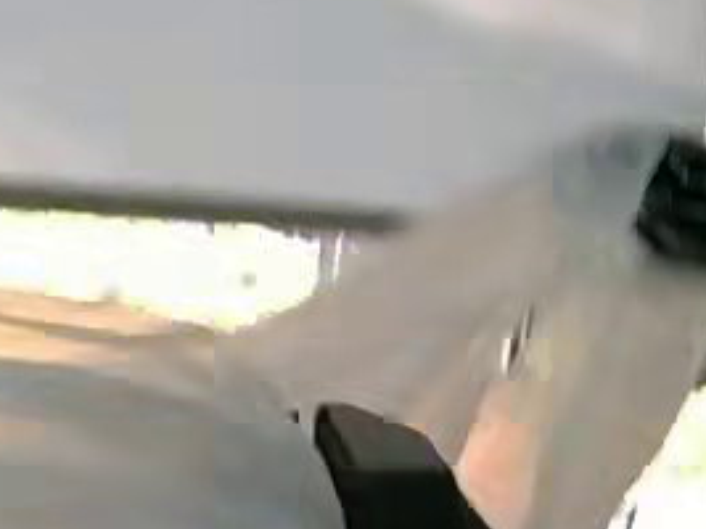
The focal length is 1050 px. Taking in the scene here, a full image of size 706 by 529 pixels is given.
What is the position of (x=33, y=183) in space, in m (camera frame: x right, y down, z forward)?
(-0.263, -0.067, 0.842)

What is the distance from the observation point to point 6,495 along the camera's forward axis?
0.249 ft

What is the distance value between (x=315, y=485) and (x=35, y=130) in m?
0.803

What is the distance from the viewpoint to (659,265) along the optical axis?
21.3 centimetres

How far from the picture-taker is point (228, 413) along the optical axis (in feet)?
0.279

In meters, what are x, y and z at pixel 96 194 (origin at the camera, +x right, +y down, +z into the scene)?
(-0.220, -0.060, 0.880)

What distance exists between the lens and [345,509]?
7.4cm

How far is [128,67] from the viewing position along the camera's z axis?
86.7cm

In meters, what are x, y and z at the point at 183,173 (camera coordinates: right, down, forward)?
(-0.150, -0.080, 0.916)

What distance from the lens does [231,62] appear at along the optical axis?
3.038 ft

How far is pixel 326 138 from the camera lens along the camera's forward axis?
100.0 cm

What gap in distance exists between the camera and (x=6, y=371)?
9.2 centimetres

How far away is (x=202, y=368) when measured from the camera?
0.095 meters
